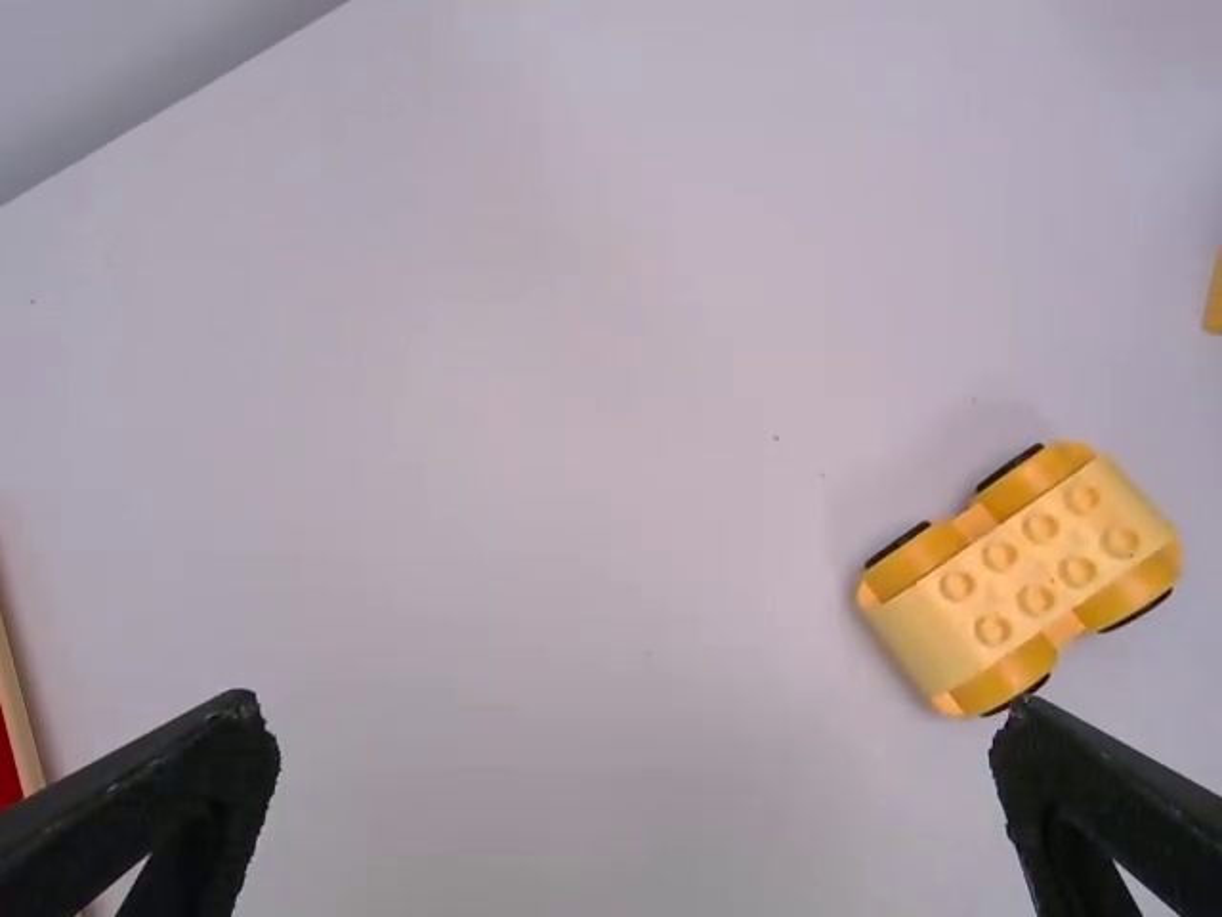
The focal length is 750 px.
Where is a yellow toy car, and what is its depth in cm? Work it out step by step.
Location: (1058, 553)
Opposite edges: (898, 662), (1141, 493)
Size in pixels = sqrt((1141 - 898)^2 + (662 - 493)^2) = 296 px
True size ≈ 9.1 cm
Depth = focal length * true size / size in pixels = 750 * 9.1 / 296 = 23.1 cm
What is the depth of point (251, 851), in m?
0.091
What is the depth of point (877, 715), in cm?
25.3
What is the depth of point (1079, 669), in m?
0.248
